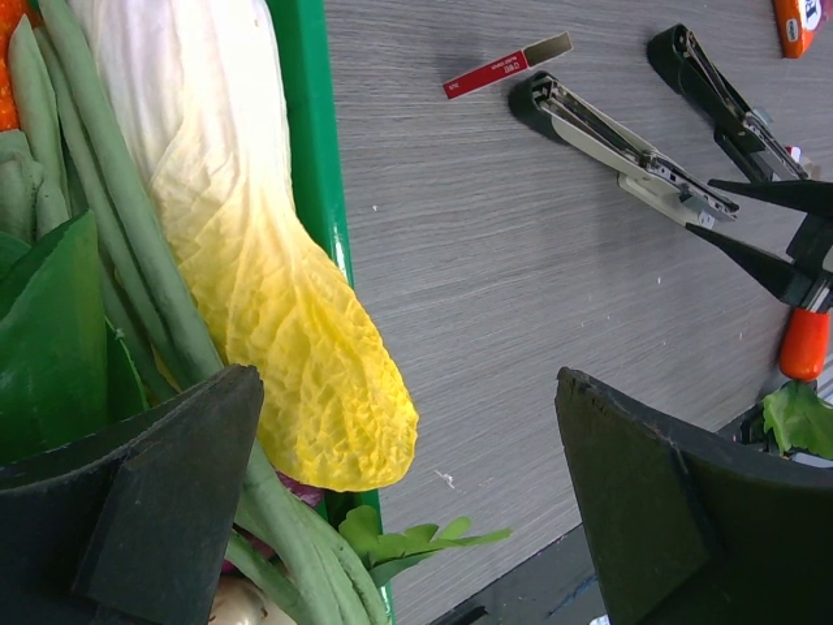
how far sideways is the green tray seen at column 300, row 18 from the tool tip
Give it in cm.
4.3 centimeters left
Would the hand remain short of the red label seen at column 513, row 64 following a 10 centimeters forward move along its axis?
yep
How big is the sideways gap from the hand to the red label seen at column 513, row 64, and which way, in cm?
5.6 centimeters right
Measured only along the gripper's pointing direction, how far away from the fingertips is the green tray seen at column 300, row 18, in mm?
141 millimeters
